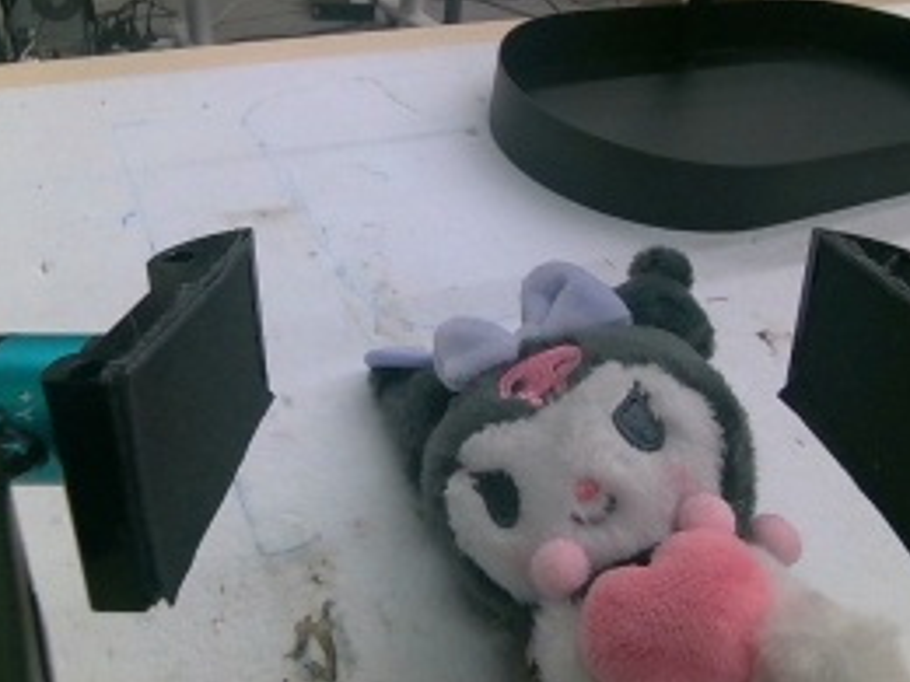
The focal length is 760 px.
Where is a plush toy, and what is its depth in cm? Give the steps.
Location: (568, 417)
Endpoints: (485, 603), (755, 455)
Size in pixels = √((755 - 485)² + (603 - 455)²) = 308 px
True size ≈ 6.0 cm
Distance = focal length · true size / size in pixels = 760 · 6.0 / 308 = 14.8 cm
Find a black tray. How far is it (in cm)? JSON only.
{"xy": [726, 117], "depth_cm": 38.0}
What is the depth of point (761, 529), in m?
0.140
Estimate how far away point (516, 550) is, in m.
0.139
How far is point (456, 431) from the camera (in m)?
0.155
